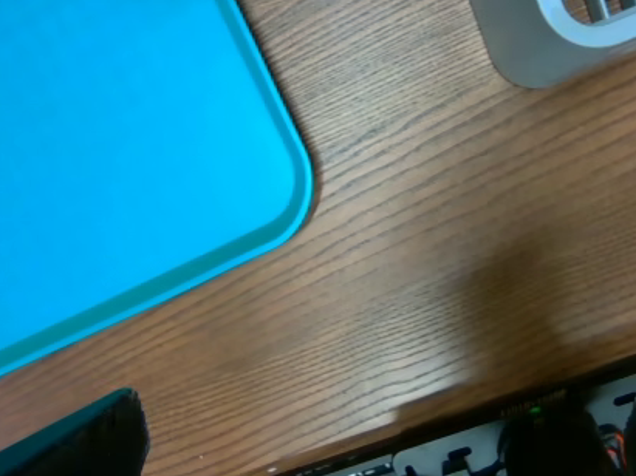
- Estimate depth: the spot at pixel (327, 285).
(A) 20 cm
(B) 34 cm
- B
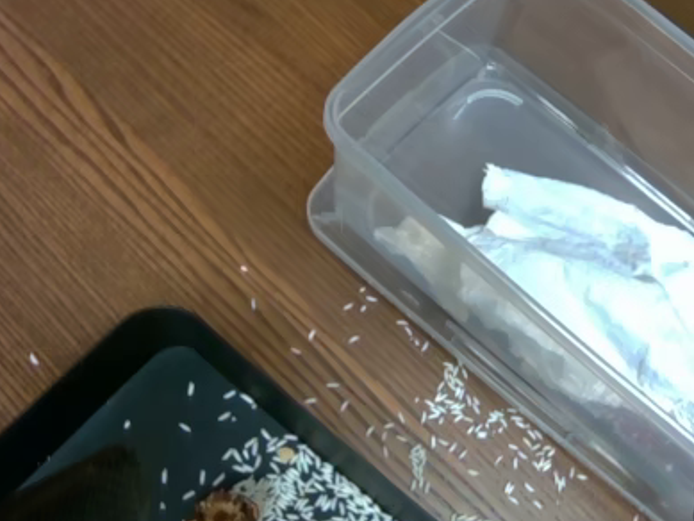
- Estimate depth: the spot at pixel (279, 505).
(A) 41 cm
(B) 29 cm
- B
